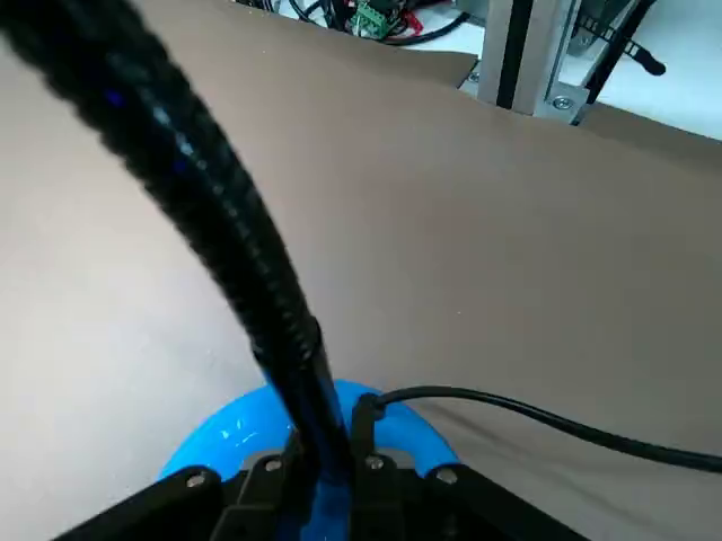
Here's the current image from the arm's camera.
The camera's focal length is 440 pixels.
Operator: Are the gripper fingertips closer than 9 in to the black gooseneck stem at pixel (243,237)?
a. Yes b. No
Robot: a. Yes
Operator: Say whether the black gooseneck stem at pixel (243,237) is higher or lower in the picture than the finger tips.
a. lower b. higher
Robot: b. higher
